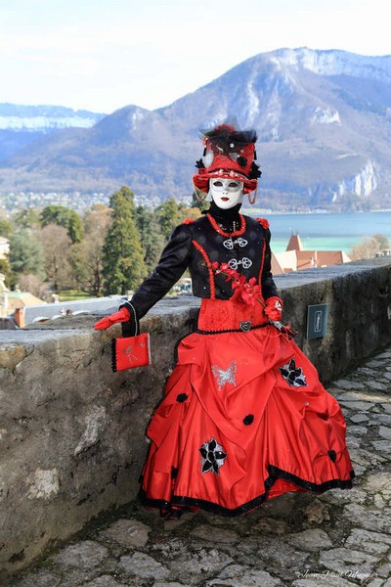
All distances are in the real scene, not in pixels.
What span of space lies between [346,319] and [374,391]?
741 millimetres

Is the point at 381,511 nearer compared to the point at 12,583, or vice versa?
the point at 12,583

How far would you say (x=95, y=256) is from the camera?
76500 mm

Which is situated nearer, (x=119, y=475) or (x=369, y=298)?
(x=119, y=475)

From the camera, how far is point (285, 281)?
5.07 meters

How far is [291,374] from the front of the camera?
3.25 m

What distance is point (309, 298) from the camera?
5.00 meters

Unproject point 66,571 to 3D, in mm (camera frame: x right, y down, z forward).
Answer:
(-482, 1042, 2672)

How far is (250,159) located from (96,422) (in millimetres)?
1387

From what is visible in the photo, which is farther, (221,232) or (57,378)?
(221,232)

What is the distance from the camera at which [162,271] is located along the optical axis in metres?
3.24

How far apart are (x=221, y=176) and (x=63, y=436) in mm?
1346

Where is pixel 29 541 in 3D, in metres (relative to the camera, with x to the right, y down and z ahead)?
(-0.63, 0.94, 2.70)

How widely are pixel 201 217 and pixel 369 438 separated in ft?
5.75

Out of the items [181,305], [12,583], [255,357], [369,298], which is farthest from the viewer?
[369,298]

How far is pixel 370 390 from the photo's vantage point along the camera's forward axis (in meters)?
5.18

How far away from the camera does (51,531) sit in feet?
9.21

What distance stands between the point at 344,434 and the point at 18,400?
157 centimetres

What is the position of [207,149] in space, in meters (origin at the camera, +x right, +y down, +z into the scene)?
(0.06, -0.67, 3.31)

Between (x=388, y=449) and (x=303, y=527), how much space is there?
3.74ft

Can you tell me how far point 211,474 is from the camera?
9.66 feet

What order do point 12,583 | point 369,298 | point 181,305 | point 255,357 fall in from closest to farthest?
1. point 12,583
2. point 255,357
3. point 181,305
4. point 369,298

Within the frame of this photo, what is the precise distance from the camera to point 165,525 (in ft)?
10.0
